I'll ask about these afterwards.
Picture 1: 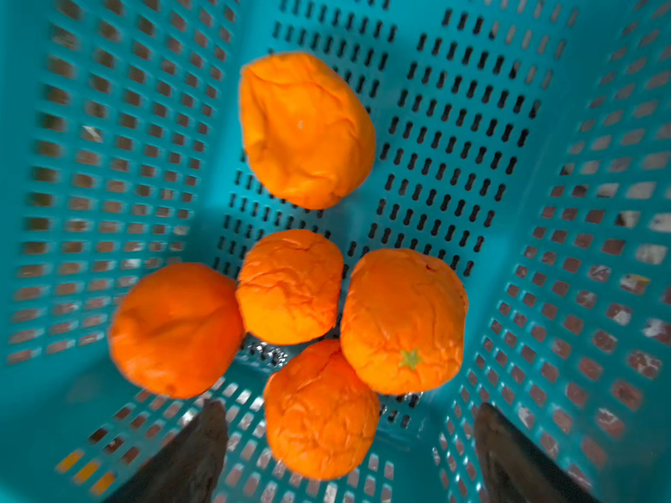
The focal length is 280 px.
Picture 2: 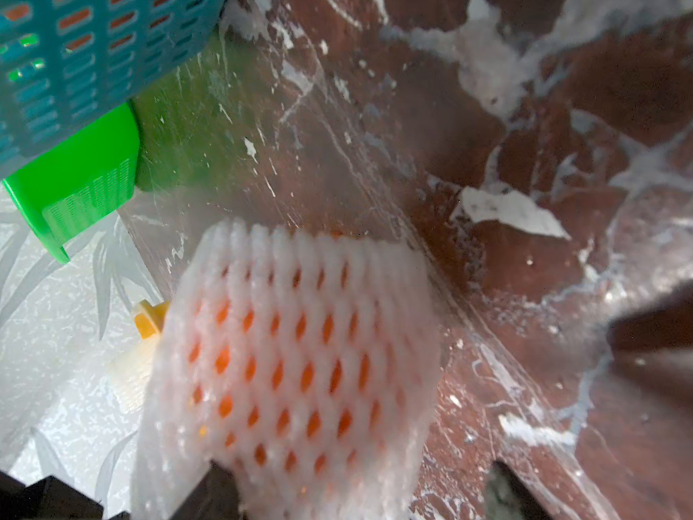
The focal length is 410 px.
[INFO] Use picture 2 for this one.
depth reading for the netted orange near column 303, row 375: 9.5 cm
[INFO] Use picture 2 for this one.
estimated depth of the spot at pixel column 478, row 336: 12.5 cm
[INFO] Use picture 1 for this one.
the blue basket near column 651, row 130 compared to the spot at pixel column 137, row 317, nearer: The blue basket near column 651, row 130
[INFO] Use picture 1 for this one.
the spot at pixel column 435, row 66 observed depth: 16.2 cm
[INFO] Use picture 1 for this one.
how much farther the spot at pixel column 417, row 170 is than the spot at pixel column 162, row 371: 2.7 cm
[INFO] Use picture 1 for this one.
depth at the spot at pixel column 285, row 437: 14.0 cm
